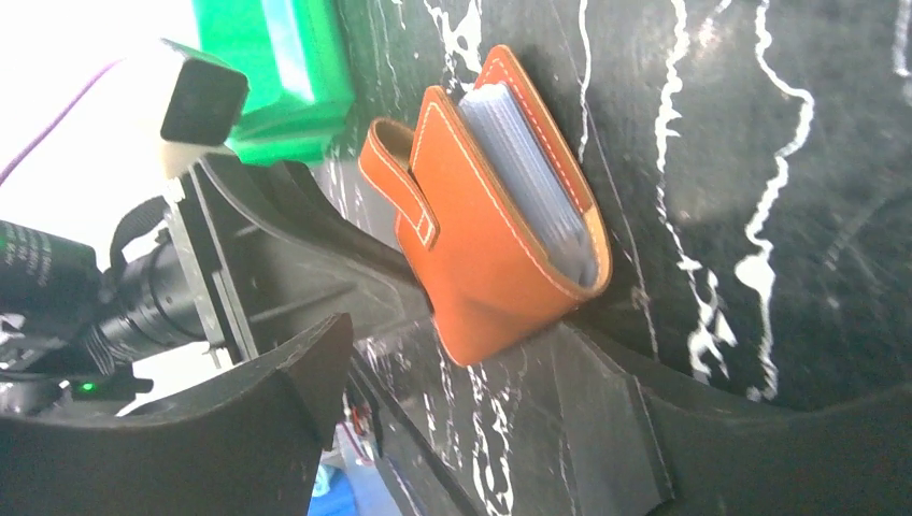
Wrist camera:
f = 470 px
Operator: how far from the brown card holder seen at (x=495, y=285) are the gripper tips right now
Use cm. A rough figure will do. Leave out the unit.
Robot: 2
